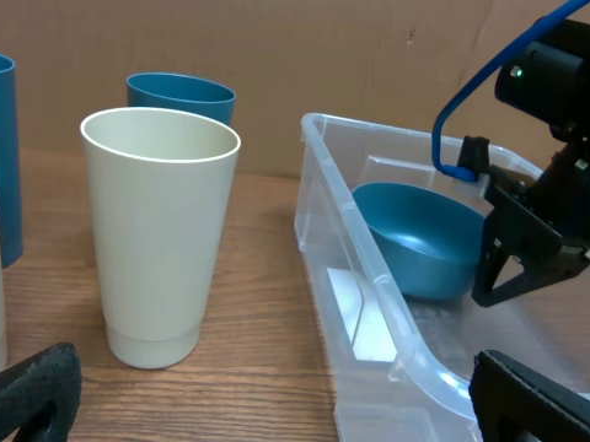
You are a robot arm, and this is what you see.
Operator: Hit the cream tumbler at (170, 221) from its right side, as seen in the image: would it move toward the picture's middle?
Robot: No.
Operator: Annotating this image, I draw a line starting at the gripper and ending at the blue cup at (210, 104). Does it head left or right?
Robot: Left.
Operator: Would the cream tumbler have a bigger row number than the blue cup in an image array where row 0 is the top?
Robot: Yes.
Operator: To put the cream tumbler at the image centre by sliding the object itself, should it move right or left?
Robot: Right.
